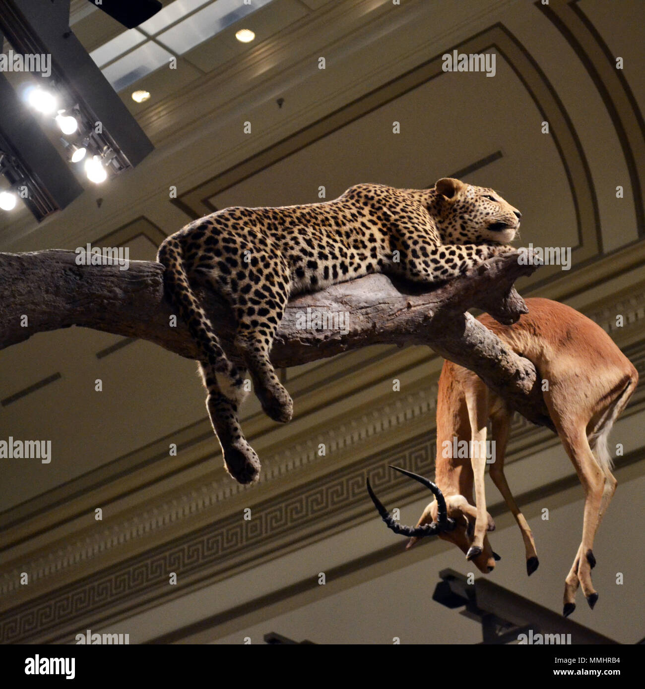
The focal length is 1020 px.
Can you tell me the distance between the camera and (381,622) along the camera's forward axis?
26.9 feet

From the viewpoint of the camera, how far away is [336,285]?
3100mm

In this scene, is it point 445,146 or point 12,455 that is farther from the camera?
point 12,455

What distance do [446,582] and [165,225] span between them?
5.18 m

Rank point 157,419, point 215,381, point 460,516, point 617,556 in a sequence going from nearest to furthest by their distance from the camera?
point 215,381 < point 460,516 < point 617,556 < point 157,419

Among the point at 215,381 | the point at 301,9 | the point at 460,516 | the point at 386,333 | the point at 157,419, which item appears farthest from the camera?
the point at 157,419

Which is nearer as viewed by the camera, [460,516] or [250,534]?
[460,516]

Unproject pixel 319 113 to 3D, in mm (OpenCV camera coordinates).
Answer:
(-28, -2029, 8938)

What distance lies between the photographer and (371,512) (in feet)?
29.1

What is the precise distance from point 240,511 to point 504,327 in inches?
240

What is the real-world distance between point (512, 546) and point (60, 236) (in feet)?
17.7

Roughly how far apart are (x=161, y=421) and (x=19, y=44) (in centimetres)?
522

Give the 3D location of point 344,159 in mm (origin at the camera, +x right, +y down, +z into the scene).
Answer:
(198, -1661, 9141)

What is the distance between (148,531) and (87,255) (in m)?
8.14

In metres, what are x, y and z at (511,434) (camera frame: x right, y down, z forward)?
(1.54, 0.74, 8.32)

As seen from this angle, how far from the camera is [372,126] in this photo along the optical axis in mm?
8859

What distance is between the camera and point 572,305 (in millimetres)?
8484

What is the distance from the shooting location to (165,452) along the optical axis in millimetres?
10539

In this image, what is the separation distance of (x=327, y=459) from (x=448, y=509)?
566cm

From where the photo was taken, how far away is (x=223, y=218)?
9.77 ft

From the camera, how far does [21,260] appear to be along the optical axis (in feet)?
8.27

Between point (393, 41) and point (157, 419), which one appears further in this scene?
point (157, 419)

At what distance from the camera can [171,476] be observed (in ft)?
34.3
